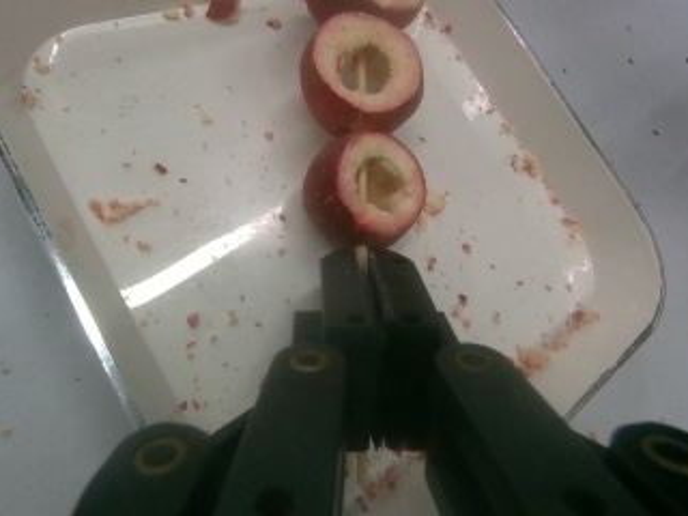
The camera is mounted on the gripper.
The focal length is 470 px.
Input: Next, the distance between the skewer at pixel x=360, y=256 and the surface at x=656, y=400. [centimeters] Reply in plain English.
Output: The distance is about 12.1 cm.
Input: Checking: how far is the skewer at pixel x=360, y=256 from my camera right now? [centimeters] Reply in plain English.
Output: That's 9.3 cm.
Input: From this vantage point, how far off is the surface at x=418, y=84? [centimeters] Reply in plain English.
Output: It's 10.0 cm away.
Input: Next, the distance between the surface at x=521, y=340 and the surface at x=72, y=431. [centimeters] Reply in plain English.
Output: I get 11.3 cm.
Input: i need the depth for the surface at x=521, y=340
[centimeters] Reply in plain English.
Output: Around 13.4 cm.
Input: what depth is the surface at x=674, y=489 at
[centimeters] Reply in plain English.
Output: Estimated at 5.2 cm.
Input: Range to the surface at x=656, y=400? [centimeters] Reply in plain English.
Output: 15.3 cm, roughly.
